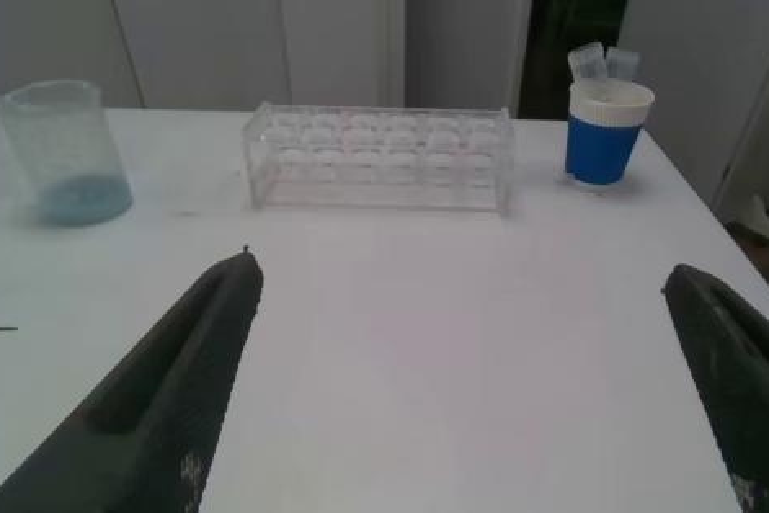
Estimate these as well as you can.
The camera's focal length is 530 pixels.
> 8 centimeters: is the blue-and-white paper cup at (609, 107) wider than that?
no
